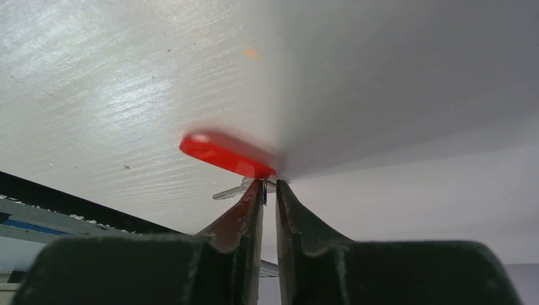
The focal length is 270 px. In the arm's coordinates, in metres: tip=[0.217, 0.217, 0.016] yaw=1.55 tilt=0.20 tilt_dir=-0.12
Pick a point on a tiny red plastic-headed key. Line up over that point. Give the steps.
Tiny red plastic-headed key: at (210, 145)
Where the gripper would land: (268, 182)
Error right in the image: about -0.024 m
Error up in the image: about 0.040 m
Image right, in the arm's axes = (cos(yaw), sin(yaw)) = (cos(1.55), sin(1.55)) = (0.021, 1.000)
Image up, in the arm's axes = (-sin(yaw), cos(yaw)) = (-1.000, 0.021)
Move = error right * image right + error up * image up = -0.024 * (0.021, 1.000) + 0.040 * (-1.000, 0.021) = (-0.041, -0.023) m
Target = tip + move = (0.217, 0.217) + (-0.041, -0.023) = (0.176, 0.194) m
Distance to move = sqrt((-0.041)^2 + (-0.023)^2) = 0.047 m
Lined up before moving (within 0.02 m)? 0.047 >= 0.02, so no
